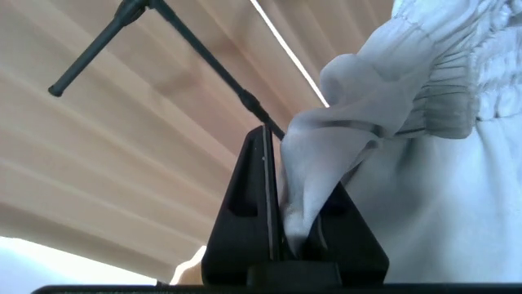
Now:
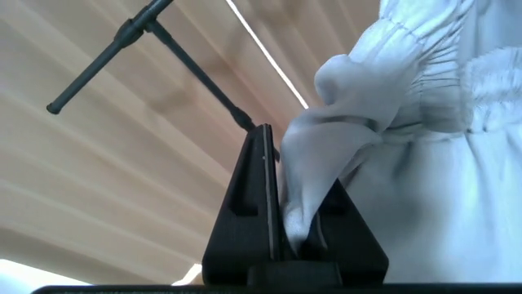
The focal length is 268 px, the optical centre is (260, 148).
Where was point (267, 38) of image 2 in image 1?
[277, 16]
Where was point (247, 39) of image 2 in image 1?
[256, 17]
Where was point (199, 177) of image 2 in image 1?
[205, 161]
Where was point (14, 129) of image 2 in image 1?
[17, 110]
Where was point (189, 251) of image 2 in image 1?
[195, 232]
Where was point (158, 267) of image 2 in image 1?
[165, 247]
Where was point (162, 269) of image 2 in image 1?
[169, 249]
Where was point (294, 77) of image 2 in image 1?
[305, 59]
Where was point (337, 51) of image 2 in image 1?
[351, 30]
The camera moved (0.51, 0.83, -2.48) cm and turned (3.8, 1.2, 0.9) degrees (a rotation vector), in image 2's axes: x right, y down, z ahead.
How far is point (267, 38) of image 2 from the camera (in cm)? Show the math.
Match in image 1: (277, 16)
Lens distortion: small
Corrected for the turn = (277, 16) rotated by (-3.8, -1.2, -0.9) degrees = (269, 37)
Disparity in x = 269 - 267 = 2 px, too small to triangulate
Estimated depth: about 81.9 cm
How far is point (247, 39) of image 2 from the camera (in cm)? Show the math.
Match in image 1: (256, 17)
Lens distortion: small
Corrected for the turn = (256, 17) rotated by (-3.8, -1.2, -0.9) degrees = (249, 38)
Disparity in x = 249 - 247 = 2 px, too small to triangulate
Estimated depth: about 81.5 cm
